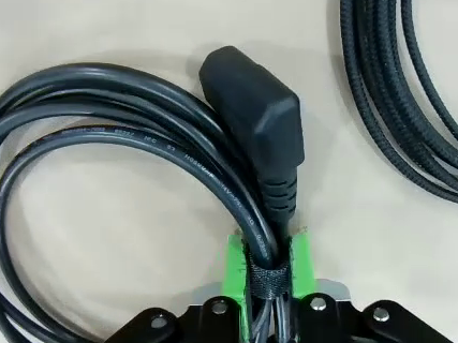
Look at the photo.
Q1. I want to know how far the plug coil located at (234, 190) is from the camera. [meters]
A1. roughly 0.127 meters

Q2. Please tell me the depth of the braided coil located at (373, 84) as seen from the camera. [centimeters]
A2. roughly 13.1 centimeters

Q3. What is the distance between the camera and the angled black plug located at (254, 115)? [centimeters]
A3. roughly 10.2 centimeters

